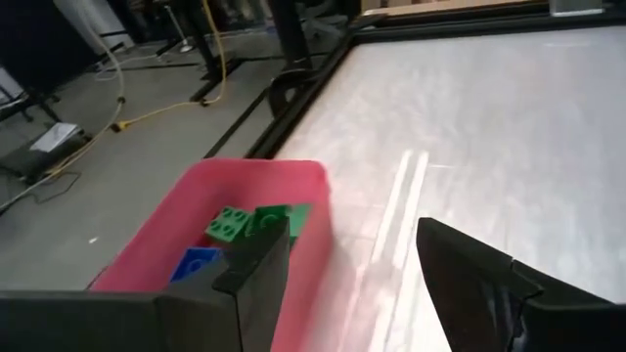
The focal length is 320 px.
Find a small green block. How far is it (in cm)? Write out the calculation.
Position in the image: (229, 225)
Endpoints: (219, 239), (239, 209)
Apparent size = sqrt((239 - 219)**2 + (239 - 209)**2) = 36 px
Physical size ~ 3.0 cm
Depth = focal length * physical size / apparent size = 320 * 3.0 / 36 = 26.7 cm
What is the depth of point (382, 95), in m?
0.41
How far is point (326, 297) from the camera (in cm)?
22.8
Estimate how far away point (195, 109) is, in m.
2.51
